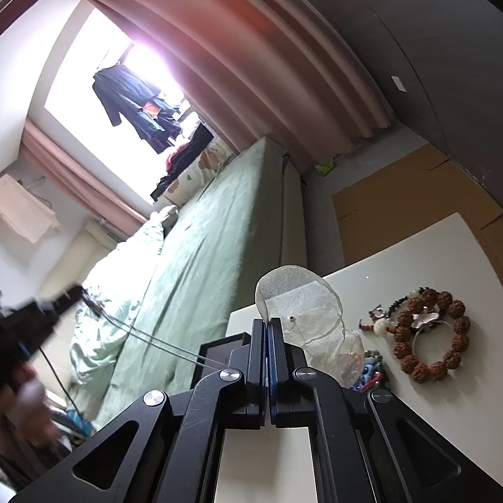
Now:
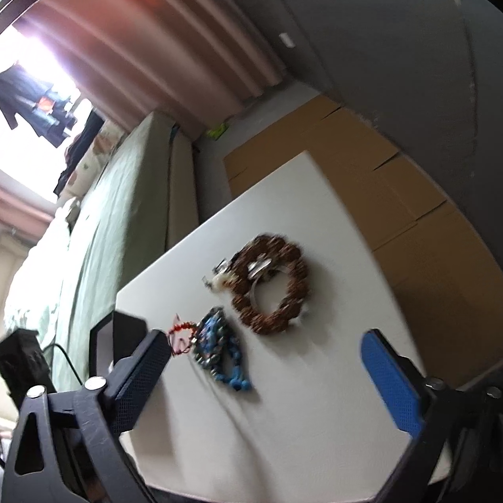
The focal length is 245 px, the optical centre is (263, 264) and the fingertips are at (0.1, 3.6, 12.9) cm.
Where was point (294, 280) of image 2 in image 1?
[460, 335]
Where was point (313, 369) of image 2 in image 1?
[459, 417]
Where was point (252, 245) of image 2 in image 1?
[421, 297]
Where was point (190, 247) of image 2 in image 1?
[334, 286]
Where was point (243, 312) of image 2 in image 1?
[405, 359]
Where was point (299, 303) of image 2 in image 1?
[459, 356]
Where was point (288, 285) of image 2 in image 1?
[454, 339]
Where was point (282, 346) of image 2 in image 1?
[434, 394]
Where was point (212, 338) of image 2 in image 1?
[368, 381]
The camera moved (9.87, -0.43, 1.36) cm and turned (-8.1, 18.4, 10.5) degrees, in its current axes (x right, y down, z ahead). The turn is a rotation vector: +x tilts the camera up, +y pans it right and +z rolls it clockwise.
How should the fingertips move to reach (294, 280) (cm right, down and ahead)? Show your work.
Match in image 1: (460, 335)
Lens distortion: too large to triangulate
Estimated depth ≈ 20.4 cm
Right of the camera = (x - centre x) · depth / focal length = (294 - 263) · 20.4 / 245 = 2.6 cm
Down from the camera = (y - centre y) · depth / focal length = (280 - 264) · 20.4 / 245 = 1.3 cm
Offset = (right, down, depth) - fingertips = (2.6, 1.3, 20.4) - (0.1, 3.6, 12.9) = (2.5, -2.3, 7.5) cm
Between the fingers? no
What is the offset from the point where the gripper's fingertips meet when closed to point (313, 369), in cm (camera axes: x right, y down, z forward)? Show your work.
Match in image 1: (459, 417)
Lens distortion: too large to triangulate
Estimated depth ≈ 18.4 cm
Right of the camera ≈ 4.1 cm
Down from the camera ≈ 8.5 cm
Offset = (right, down, depth) - fingertips = (4.1, 8.5, 18.4) - (0.1, 3.6, 12.9) = (4.0, 4.9, 5.5) cm
Between the fingers? no
